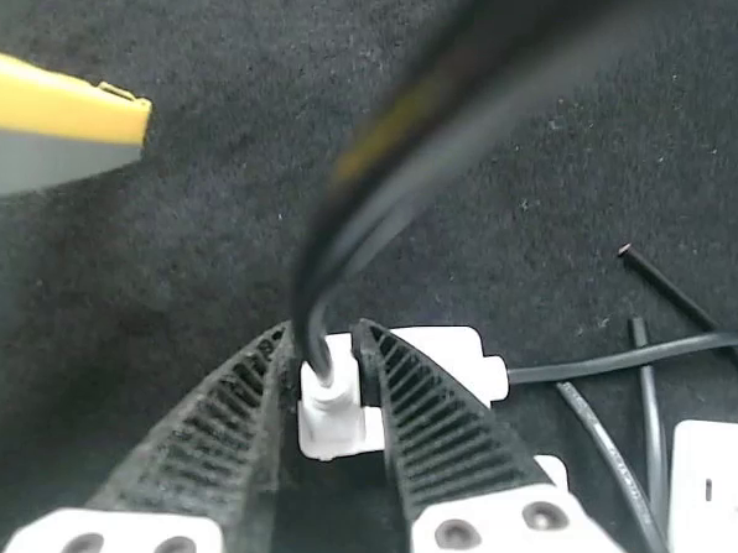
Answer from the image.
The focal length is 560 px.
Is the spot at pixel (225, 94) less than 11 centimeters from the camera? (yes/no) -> No
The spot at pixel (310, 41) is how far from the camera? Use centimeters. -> 18.3 centimeters
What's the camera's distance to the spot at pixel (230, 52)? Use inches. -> 7.0 inches
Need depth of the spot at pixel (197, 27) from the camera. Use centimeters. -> 18.0 centimeters
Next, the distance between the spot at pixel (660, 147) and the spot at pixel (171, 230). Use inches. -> 6.3 inches
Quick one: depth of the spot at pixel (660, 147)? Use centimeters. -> 18.9 centimeters
